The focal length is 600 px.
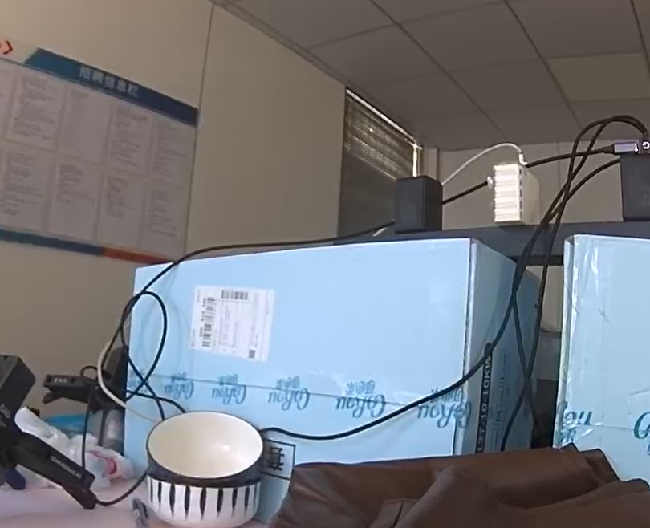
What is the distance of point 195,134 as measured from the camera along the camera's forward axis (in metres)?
2.67

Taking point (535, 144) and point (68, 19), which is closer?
point (68, 19)

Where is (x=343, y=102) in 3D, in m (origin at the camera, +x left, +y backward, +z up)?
(-0.124, -3.674, 1.021)

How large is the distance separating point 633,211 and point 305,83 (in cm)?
309.6

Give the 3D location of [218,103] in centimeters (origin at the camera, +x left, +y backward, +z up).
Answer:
(49.3, -280.9, 78.9)

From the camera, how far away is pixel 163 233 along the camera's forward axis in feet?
8.19

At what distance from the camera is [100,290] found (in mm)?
2224

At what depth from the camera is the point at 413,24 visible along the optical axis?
2919 mm

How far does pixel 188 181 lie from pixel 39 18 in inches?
39.11

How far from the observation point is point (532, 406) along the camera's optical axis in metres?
0.43

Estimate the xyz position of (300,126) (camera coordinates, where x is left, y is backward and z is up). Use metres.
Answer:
(0.126, -3.320, 0.780)

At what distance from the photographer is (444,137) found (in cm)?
438.4

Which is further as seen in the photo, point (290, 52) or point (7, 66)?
point (290, 52)

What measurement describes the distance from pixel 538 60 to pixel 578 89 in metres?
0.41

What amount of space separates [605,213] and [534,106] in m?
0.88

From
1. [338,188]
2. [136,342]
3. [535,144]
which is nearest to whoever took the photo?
[136,342]

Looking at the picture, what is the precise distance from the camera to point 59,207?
2.09 meters

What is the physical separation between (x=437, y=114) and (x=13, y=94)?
9.273ft

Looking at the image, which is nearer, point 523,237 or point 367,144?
point 523,237

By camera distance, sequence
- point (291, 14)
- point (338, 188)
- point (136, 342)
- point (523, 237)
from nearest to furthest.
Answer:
point (523, 237) → point (136, 342) → point (291, 14) → point (338, 188)

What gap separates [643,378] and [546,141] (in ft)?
13.62

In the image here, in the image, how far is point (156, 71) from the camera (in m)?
2.50

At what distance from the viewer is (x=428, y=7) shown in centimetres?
275.8
